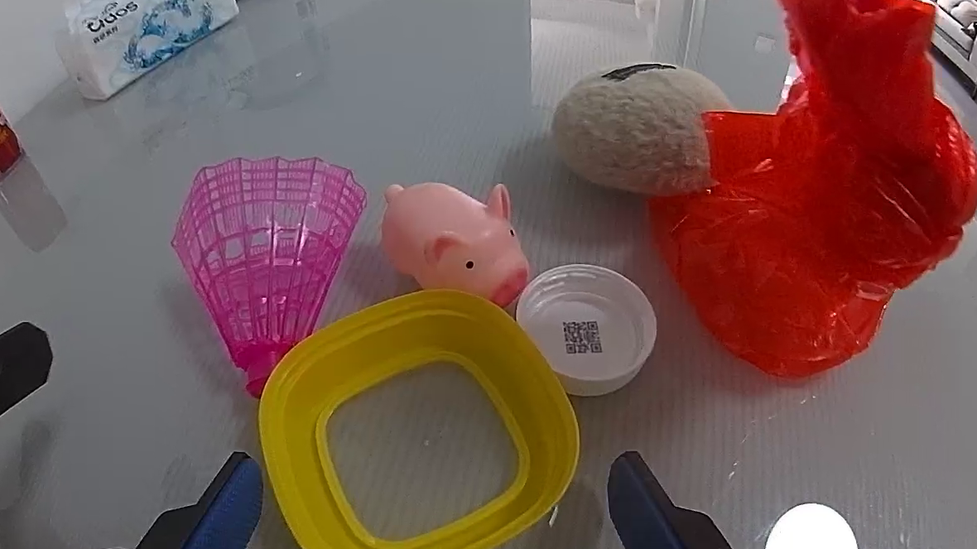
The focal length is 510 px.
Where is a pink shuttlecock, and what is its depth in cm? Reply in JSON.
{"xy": [266, 249], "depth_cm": 14.1}
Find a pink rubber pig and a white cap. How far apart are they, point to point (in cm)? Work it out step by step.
Pink rubber pig: at (456, 249), depth ≈ 13.9 cm
White cap: at (586, 337), depth ≈ 14.5 cm
Difference in the image plane ≈ 4.6 cm
Depth difference = 14.5 − 13.9 = 0.6 cm
Straight-line distance = √(difference in the image plane² + depth difference²) = √(4.6² + 0.6²) = 4.6 cm
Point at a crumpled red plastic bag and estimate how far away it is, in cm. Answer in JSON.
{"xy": [822, 195], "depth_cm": 7.5}
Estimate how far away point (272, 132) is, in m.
0.244
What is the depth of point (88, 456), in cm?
14.3
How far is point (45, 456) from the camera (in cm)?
14.4
